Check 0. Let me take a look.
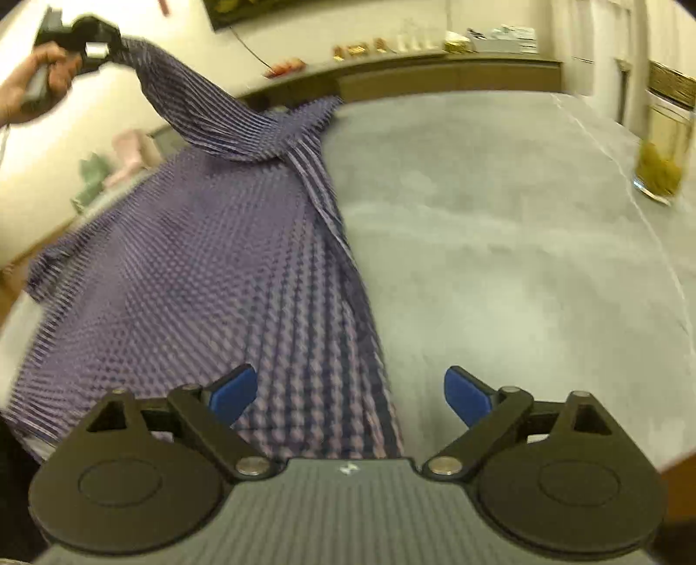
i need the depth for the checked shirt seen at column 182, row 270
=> About 28.3 cm.
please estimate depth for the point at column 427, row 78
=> The camera is 127.7 cm from the point at column 427, row 78.
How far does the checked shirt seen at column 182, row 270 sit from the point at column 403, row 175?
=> I'd say 24.2 cm.
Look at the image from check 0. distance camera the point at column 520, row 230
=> It's roughly 23.0 cm from the lens.
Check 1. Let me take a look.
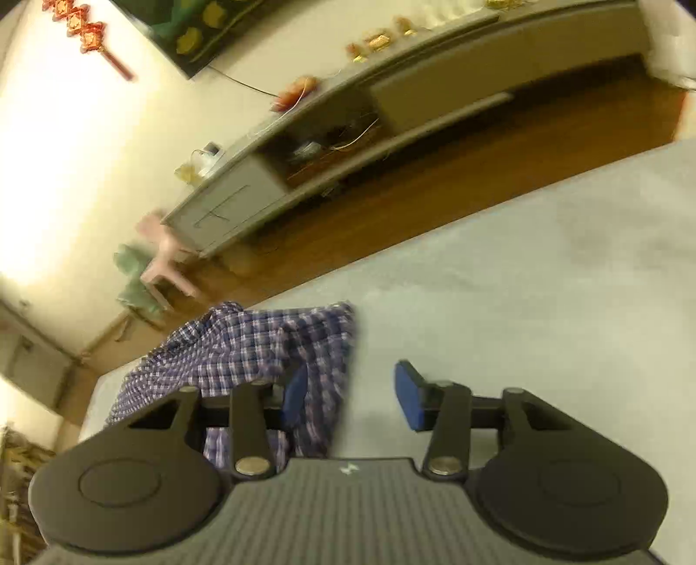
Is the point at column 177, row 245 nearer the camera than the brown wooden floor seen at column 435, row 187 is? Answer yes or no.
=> no
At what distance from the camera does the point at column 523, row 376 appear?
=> The camera is 13.8 cm from the point at column 523, row 376.
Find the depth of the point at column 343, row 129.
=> The camera is 123.3 cm from the point at column 343, row 129.
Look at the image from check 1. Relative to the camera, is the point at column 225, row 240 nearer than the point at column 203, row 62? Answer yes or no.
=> no
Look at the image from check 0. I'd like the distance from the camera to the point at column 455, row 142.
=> I'd say 36.3 cm.
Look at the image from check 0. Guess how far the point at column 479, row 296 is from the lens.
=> 19.5 cm, roughly.
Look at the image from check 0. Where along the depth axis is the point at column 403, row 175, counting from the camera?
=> Approximately 32.3 cm.
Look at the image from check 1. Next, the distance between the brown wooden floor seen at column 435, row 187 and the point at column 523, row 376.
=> 107.1 cm
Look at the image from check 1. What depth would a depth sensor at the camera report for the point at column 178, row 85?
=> Somewhere near 117.9 cm.
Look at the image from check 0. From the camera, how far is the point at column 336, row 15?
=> 129.2 cm or so.
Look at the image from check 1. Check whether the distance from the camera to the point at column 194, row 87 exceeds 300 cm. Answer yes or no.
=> no
